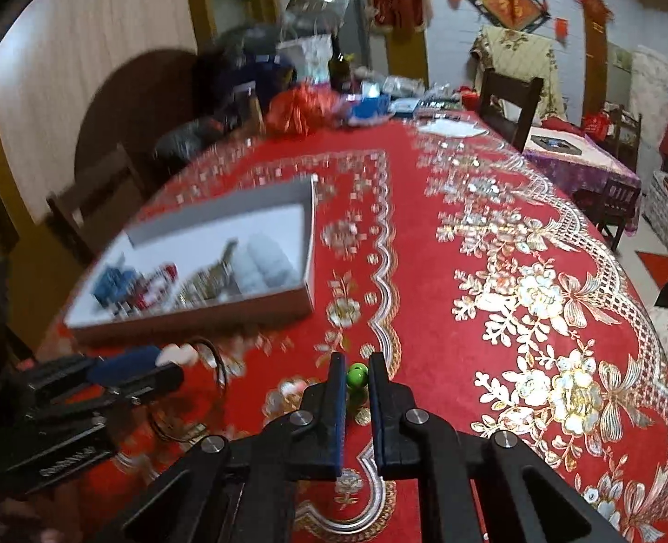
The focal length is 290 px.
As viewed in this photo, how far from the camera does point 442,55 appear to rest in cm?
198.3

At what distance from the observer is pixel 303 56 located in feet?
2.910

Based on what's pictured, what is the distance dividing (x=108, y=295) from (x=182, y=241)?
0.137 m

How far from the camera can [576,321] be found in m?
0.179

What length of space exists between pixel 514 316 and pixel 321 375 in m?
0.162

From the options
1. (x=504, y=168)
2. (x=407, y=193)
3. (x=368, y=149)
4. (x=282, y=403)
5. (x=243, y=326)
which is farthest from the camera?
(x=368, y=149)

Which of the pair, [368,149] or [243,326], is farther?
[368,149]

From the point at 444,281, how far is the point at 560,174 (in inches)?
69.25

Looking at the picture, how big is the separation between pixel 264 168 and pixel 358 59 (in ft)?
5.288

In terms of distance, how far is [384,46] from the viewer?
2.026 metres

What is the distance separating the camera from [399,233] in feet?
1.005

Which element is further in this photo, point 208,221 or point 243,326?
point 208,221

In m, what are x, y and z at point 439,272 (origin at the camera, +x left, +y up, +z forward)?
(-0.096, 0.000, 0.252)

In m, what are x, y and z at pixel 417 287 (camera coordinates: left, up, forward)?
(-0.073, -0.014, 0.243)

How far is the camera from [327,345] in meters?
0.214

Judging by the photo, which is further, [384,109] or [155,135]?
[155,135]

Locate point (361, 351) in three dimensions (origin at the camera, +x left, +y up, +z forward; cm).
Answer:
(-2.0, -5.9, 20.5)

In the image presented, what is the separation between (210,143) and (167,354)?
1.040 m

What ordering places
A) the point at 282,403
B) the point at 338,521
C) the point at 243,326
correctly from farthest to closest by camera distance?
the point at 243,326 > the point at 282,403 > the point at 338,521

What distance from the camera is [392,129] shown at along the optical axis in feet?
2.101

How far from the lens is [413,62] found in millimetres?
2080

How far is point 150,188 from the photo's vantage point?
93.6 centimetres

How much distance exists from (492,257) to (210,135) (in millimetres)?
1106
